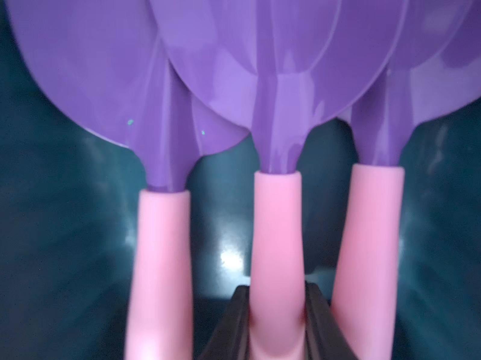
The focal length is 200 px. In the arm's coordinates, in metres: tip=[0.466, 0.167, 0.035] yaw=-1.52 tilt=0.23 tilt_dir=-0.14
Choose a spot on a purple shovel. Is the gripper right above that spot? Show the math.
Purple shovel: pixel (92, 45)
Where the gripper would land: (268, 297)
Gap right in the image ≈ -0.054 m
Gap up in the image ≈ 0.094 m
Image right, in the arm's axes = (cos(yaw), sin(yaw)) = (cos(-1.52), sin(-1.52)) = (0.051, -0.999)
Image up, in the arm's axes = (-sin(yaw), cos(yaw)) = (0.999, 0.051)
Move = gap right · image right + gap up · image up = -0.054 · (0.051, -0.999) + 0.094 · (0.999, 0.051) = (0.091, 0.059) m
New position = tip + move = (0.466, 0.167) + (0.091, 0.059) = (0.557, 0.226) m
Length of the move = √(0.091² + 0.059²) = 0.108 m
Lined up (within 0.02 m)? 0.108 ≥ 0.02, so no
